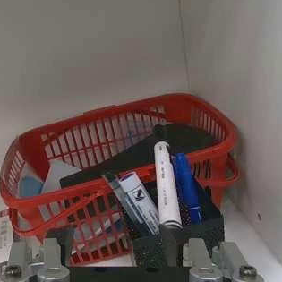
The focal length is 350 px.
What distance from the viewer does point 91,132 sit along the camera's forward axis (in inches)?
19.19

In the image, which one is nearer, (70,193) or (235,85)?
(70,193)

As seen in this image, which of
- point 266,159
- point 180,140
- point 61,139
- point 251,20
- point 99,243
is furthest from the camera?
point 61,139

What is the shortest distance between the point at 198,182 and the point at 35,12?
28.1cm

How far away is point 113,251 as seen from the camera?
0.389m

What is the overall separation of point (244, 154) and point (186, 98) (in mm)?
129

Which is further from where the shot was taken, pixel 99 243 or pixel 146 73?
pixel 146 73

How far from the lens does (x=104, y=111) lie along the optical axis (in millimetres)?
478

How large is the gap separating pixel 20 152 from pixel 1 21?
163mm

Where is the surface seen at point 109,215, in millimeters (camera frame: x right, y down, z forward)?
(-32, 75, 349)

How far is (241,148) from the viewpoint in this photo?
0.380 metres

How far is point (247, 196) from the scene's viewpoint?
0.395 meters

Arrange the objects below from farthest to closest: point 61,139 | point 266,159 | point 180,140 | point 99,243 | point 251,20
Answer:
point 61,139
point 180,140
point 99,243
point 266,159
point 251,20

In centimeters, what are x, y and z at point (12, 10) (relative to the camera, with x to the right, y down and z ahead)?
(-15.3, -15.6, 40.9)

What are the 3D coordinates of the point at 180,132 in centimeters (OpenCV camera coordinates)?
(4.8, -1.0, 44.5)

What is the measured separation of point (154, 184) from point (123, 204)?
4.3 cm

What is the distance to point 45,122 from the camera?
47.6 cm

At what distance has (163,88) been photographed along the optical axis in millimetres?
497

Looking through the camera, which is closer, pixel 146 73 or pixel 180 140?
pixel 180 140

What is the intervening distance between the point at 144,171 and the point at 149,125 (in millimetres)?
187

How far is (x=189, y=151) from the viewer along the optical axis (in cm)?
38.4

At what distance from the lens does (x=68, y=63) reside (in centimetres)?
45.0

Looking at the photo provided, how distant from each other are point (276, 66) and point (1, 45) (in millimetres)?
315
